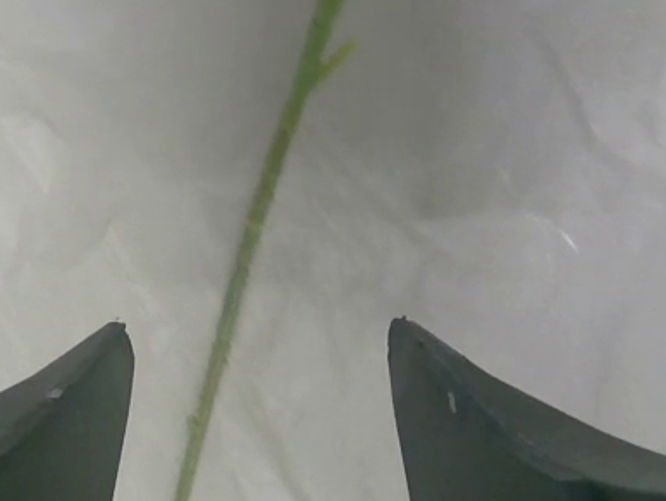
Operator: What's the spatial distance between the spot at pixel column 334, row 64 and the thin green flower stem located at column 264, row 195?
Options: 0.040 m | 0.056 m | 0.080 m
Robot: 0.040 m
Operator: The thin green flower stem located at column 264, row 195 — depth?
Options: 0.181 m | 0.370 m | 0.757 m | 1.549 m
Robot: 0.181 m
Operator: farther from camera: the spot at pixel column 468, row 326 or the spot at pixel column 496, row 12?
Options: the spot at pixel column 468, row 326 | the spot at pixel column 496, row 12
Robot: the spot at pixel column 468, row 326
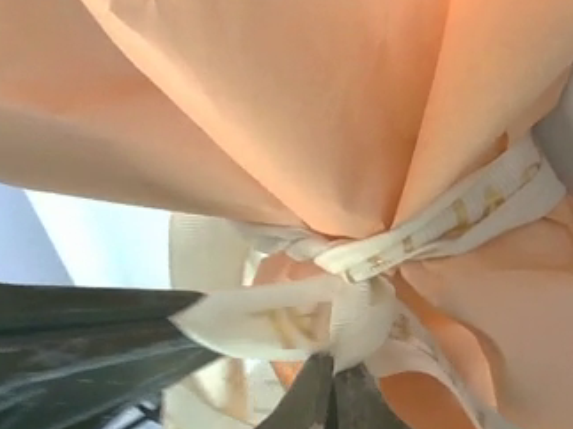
Operator: What's the spatial distance between the cream fabric ribbon located at column 455, row 226 and the spot at pixel column 385, row 84?
Options: 0.062 m | 0.030 m | 0.130 m | 0.014 m
Robot: 0.030 m
Operator: The cream fabric ribbon located at column 455, row 226 — depth?
Options: 0.119 m | 0.073 m | 0.196 m | 0.322 m
Robot: 0.119 m
Operator: farther from camera: the spot at pixel column 384, row 357 or the spot at pixel column 414, row 27?
Options: the spot at pixel column 384, row 357 | the spot at pixel column 414, row 27
Robot: the spot at pixel column 384, row 357
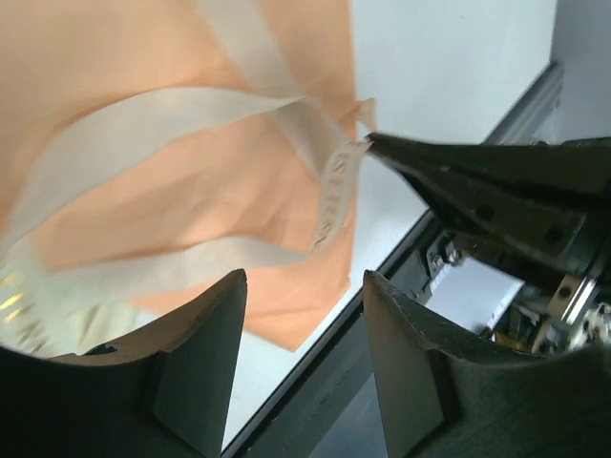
Operator: What's the spatial distance between the spot at pixel column 139, row 51 and the spot at pixel column 306, row 319?
Options: 0.262 m | 0.076 m | 0.141 m | 0.484 m
Robot: 0.262 m
Operator: The spot at pixel column 139, row 51 — depth?
Options: 0.148 m | 0.576 m | 0.292 m
Robot: 0.148 m
Operator: farther from camera: the spot at pixel column 306, row 319 or the spot at pixel column 261, row 110?
Options: the spot at pixel column 306, row 319 | the spot at pixel column 261, row 110
Robot: the spot at pixel column 306, row 319
